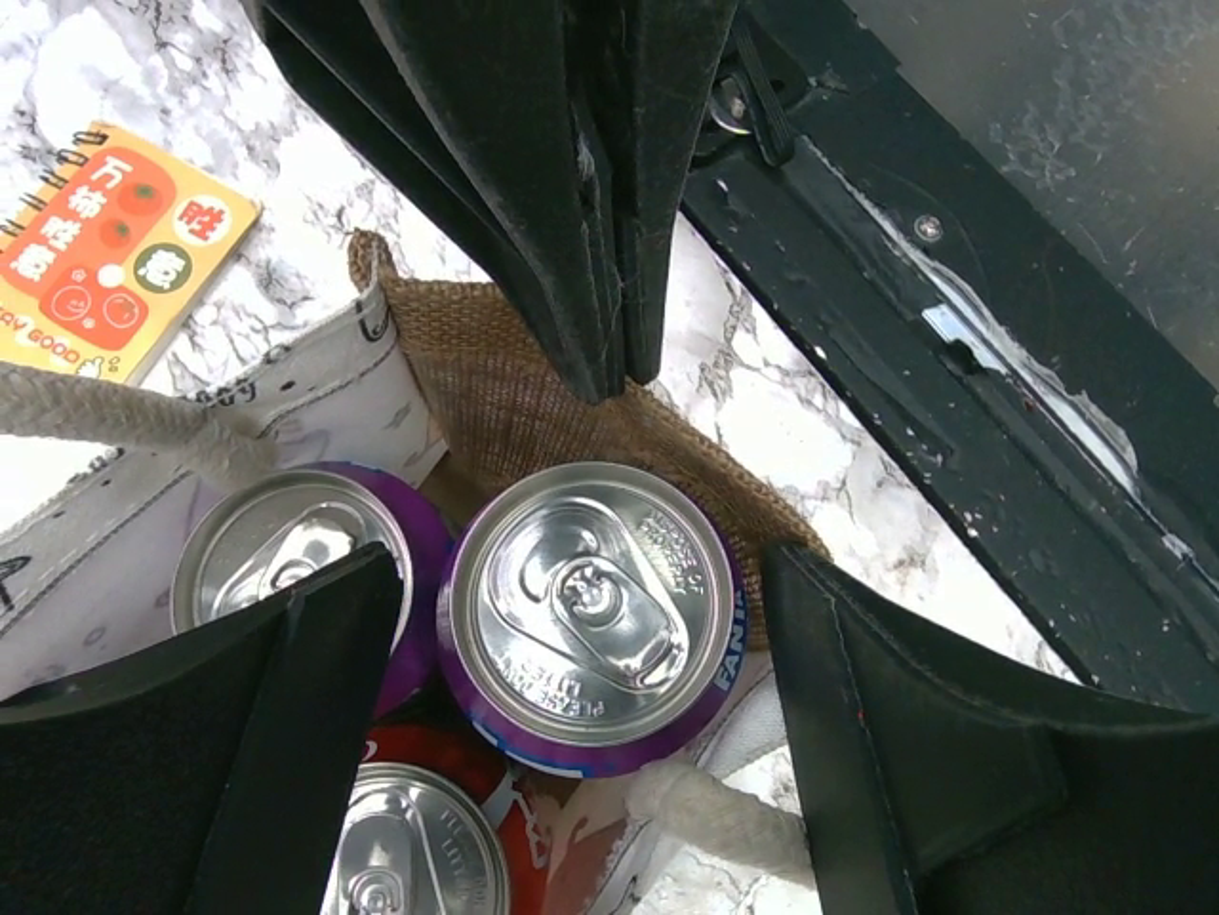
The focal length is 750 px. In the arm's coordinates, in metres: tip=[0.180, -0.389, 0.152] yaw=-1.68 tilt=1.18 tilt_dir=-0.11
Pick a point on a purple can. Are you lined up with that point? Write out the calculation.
Purple can: at (595, 610)
Where the gripper would land if it went straight down: (580, 560)
Error right in the image ≈ 0.003 m
Error up in the image ≈ -0.011 m
Image right, in the arm's axes = (cos(yaw), sin(yaw)) = (cos(-1.68), sin(-1.68)) = (-0.109, -0.994)
Image up, in the arm's axes = (-sin(yaw), cos(yaw)) = (0.994, -0.109)
Move = error right * image right + error up * image up = 0.003 * (-0.109, -0.994) + (-0.011) * (0.994, -0.109) = (-0.011, -0.002) m
Goal = tip + move = (0.180, -0.389) + (-0.011, -0.002) = (0.169, -0.391) m
Length of the move = sqrt((-0.011)^2 + (-0.002)^2) = 0.011 m
Lined up (within 0.02 m)? 0.011 < 0.02, so yes
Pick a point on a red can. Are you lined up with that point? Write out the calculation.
Red can: at (410, 839)
Where the gripper would land if it went straight down: (580, 560)
Error right in the image ≈ -0.035 m
Error up in the image ≈ -0.054 m
Image right, in the arm's axes = (cos(yaw), sin(yaw)) = (cos(-1.68), sin(-1.68)) = (-0.109, -0.994)
Image up, in the arm's axes = (-sin(yaw), cos(yaw)) = (0.994, -0.109)
Move = error right * image right + error up * image up = -0.035 * (-0.109, -0.994) + (-0.054) * (0.994, -0.109) = (-0.050, 0.041) m
Goal = tip + move = (0.180, -0.389) + (-0.050, 0.041) = (0.130, -0.348) m
Length of the move = sqrt((-0.050)^2 + 0.041^2) = 0.065 m
Lined up (within 0.02 m)? 0.065 >= 0.02, so no
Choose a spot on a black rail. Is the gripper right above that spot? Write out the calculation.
Black rail: at (953, 344)
Where the gripper would land if it went straight down: (580, 560)
Error right in the image ≈ 0.149 m
Error up in the image ≈ 0.113 m
Image right, in the arm's axes = (cos(yaw), sin(yaw)) = (cos(-1.68), sin(-1.68)) = (-0.109, -0.994)
Image up, in the arm's axes = (-sin(yaw), cos(yaw)) = (0.994, -0.109)
Move = error right * image right + error up * image up = 0.149 * (-0.109, -0.994) + 0.113 * (0.994, -0.109) = (0.096, -0.160) m
Goal = tip + move = (0.180, -0.389) + (0.096, -0.160) = (0.276, -0.549) m
Length of the move = sqrt(0.096^2 + (-0.160)^2) = 0.187 m
Lined up (within 0.02 m)? 0.187 >= 0.02, so no
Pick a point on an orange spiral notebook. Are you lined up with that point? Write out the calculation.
Orange spiral notebook: at (105, 250)
Where the gripper would land if it went straight down: (580, 560)
Error right in the image ≈ -0.197 m
Error up in the image ≈ 0.146 m
Image right, in the arm's axes = (cos(yaw), sin(yaw)) = (cos(-1.68), sin(-1.68)) = (-0.109, -0.994)
Image up, in the arm's axes = (-sin(yaw), cos(yaw)) = (0.994, -0.109)
Move = error right * image right + error up * image up = -0.197 * (-0.109, -0.994) + 0.146 * (0.994, -0.109) = (0.167, 0.180) m
Goal = tip + move = (0.180, -0.389) + (0.167, 0.180) = (0.347, -0.209) m
Length of the move = sqrt(0.167^2 + 0.180^2) = 0.246 m
Lined up (within 0.02 m)? 0.246 >= 0.02, so no
